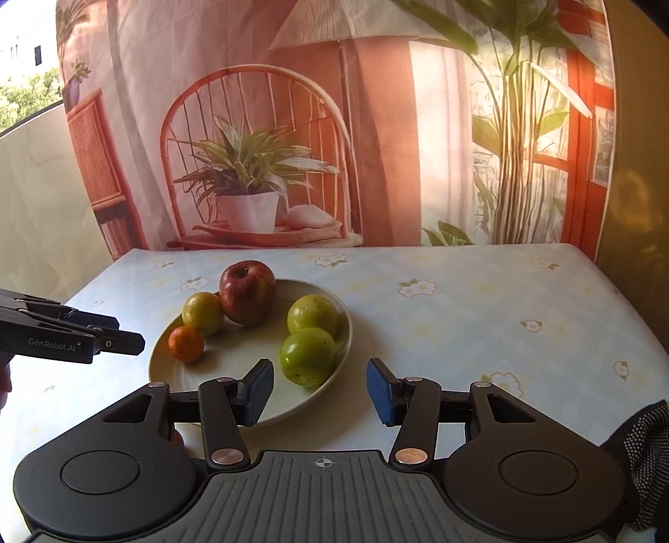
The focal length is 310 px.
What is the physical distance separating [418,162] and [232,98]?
1.126ft

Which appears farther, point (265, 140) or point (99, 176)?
point (99, 176)

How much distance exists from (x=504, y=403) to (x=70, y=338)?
22.1cm

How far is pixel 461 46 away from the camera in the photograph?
0.332 metres

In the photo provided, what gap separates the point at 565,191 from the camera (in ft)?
1.332

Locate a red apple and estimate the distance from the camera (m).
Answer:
(247, 297), 0.294 m

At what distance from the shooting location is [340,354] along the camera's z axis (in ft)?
0.810

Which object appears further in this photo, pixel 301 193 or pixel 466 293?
pixel 301 193

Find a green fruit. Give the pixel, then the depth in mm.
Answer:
(308, 355), 229 mm

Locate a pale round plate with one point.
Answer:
(234, 372)

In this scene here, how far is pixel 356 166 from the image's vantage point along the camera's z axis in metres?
0.496

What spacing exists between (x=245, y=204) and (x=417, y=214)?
0.326 meters

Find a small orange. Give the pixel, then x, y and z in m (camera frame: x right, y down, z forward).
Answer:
(186, 343), at (-0.128, 0.049, 0.276)

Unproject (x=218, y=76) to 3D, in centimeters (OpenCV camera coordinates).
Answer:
(-18.3, -38.4, 43.6)

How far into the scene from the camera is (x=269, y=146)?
1.643 ft

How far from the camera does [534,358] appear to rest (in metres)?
0.229

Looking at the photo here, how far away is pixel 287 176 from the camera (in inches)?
20.83

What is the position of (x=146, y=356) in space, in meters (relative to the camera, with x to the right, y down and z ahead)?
(-0.198, 0.074, 0.310)

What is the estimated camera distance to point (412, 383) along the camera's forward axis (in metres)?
0.098

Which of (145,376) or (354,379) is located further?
(145,376)

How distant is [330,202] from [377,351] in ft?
1.126
